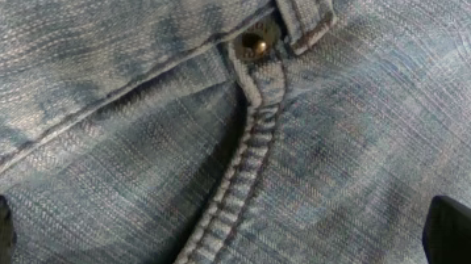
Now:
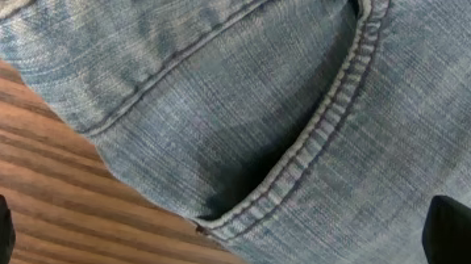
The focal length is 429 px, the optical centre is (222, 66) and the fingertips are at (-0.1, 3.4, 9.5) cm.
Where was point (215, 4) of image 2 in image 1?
[15, 123]
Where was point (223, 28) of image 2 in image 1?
[37, 145]
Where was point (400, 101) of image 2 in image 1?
[308, 198]
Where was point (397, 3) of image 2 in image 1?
[297, 88]
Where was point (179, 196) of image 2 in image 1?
out of view
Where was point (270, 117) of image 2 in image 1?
[136, 234]
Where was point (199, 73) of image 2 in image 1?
[23, 191]
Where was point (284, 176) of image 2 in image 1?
out of view
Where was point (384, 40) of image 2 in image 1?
[285, 125]
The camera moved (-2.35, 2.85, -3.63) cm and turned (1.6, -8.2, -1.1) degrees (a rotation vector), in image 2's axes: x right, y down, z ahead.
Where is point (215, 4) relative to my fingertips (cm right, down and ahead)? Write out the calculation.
Match in image 1: (15, 123)
Lens distortion: small
Corrected for the turn = (15, 123) rotated by (-1.6, 8.2, 1.1) degrees = (85, 129)
Shift in x = 85 - 215 = -130 px
Pixels from centre = 85 - 222 = -137 px
Depth = (focal length * move right - pixels from centre * move ahead) / shift = (429 * (-2.35) - (-137) * (-3.63)) / (-130) = (-1008.15 - 497.31) / (-130) = -1505.46 / (-130) = 11.6 cm
Right of the camera = (x - centre x) * depth / focal length = (215 - 222) * 11.6 / 429 = -0.2 cm
Down from the camera = (y - centre y) * depth / focal length = (4 - 66) * 11.6 / 429 = -1.7 cm
Offset = (right, down, depth) - fingertips = (-0.2, -1.7, 11.6) - (-0.1, 3.4, 9.5) = (-0.1, -5.1, 2.1) cm
Would closing now pinch that exact spot? no
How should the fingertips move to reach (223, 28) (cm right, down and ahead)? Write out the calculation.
Match in image 1: (37, 145)
Lens distortion: small
Corrected for the turn = (37, 145) rotated by (-1.6, 8.2, 1.1) degrees = (104, 150)
Shift in y = 150 - 28 = 122 px
Pixels from centre = 150 - 66 = 84 px
Depth = (focal length * move down - pixels from centre * move ahead) / shift = (429 * 2.85 - 84 * (-3.63)) / 122 = (1222.65 - (-304.92)) / 122 = 1527.57 / 122 = 12.5 cm
Right of the camera = (x - centre x) * depth / focal length = (223 - 222) * 12.5 / 429 = 0.0 cm
Down from the camera = (y - centre y) * depth / focal length = (28 - 66) * 12.5 / 429 = -1.1 cm
Offset = (right, down, depth) - fingertips = (0.0, -1.1, 12.5) - (-0.1, 3.4, 9.5) = (0.1, -4.5, 3.0) cm
Would closing now pinch that exact spot? no
